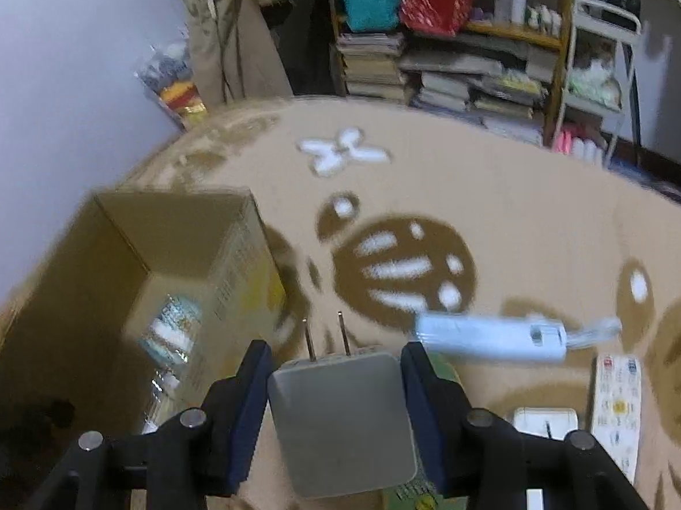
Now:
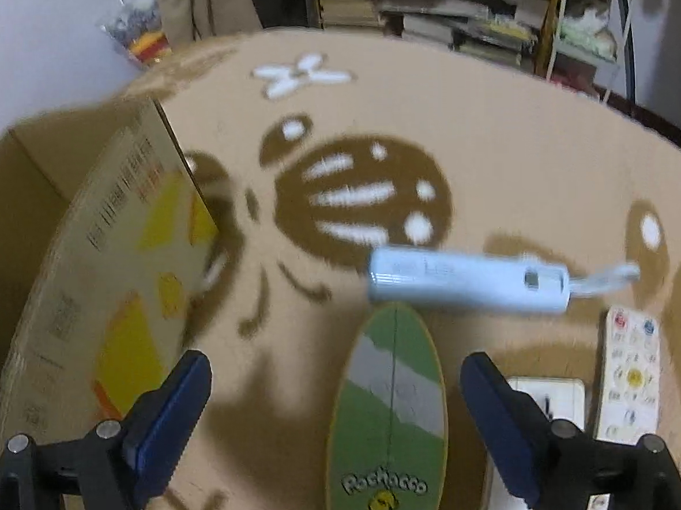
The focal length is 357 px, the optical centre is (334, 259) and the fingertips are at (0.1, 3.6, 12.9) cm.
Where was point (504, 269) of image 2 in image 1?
[516, 328]
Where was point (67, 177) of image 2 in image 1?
[148, 243]
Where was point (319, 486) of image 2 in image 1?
[378, 493]
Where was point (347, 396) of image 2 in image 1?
[398, 424]
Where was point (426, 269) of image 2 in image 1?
[458, 330]
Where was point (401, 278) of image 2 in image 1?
[438, 337]
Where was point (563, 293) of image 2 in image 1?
[561, 345]
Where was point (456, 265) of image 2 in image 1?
[479, 326]
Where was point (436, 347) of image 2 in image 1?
[464, 388]
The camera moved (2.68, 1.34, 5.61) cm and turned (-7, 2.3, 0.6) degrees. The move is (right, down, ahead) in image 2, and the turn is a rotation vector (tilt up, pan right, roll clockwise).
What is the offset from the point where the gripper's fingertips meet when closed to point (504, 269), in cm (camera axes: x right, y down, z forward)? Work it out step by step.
Same point in image 1: (516, 328)
Lens distortion: too large to triangulate
Estimated depth ≈ 16.7 cm
Right of the camera ≈ 8.7 cm
Down from the camera ≈ 0.5 cm
From the fingertips = (right, down, depth) - fingertips = (8.7, 0.5, 16.7) - (0.1, 3.6, 12.9) = (8.6, -3.1, 3.8) cm
Is that point where the fingertips would close? no
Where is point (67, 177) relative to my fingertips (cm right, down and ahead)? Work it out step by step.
Same point in image 1: (148, 243)
Lens distortion: too large to triangulate
Estimated depth ≈ 19.5 cm
Right of the camera ≈ -18.8 cm
Down from the camera ≈ -5.9 cm
From the fingertips = (right, down, depth) - fingertips = (-18.8, -5.9, 19.5) - (0.1, 3.6, 12.9) = (-18.9, -9.5, 6.6) cm
Is that point where the fingertips would close? no
